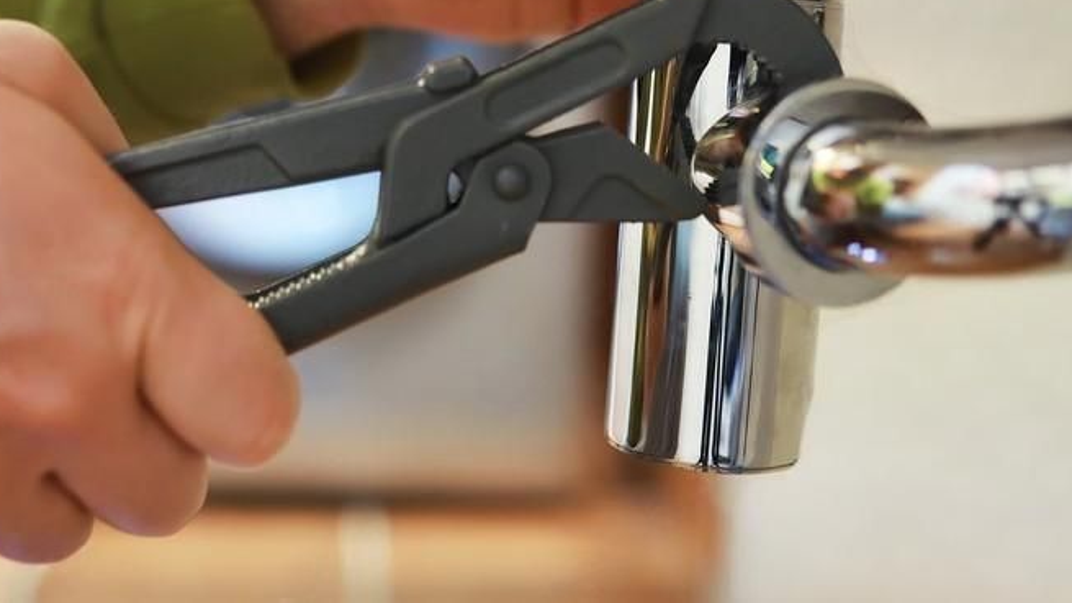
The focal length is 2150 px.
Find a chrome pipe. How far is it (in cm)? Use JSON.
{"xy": [712, 107], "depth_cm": 53.0}
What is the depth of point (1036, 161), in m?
0.423
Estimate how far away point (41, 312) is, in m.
0.484
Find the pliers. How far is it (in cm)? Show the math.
Position in the image: (480, 149)
Opposite edges: (151, 204), (824, 36)
Size in the image = √((824 - 151)² + (204 - 36)²) = 694 px
True size ≈ 16.5 cm
Depth = focal length · true size / size in the image = 2150 · 16.5 / 694 = 51.1 cm
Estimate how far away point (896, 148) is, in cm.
44.7
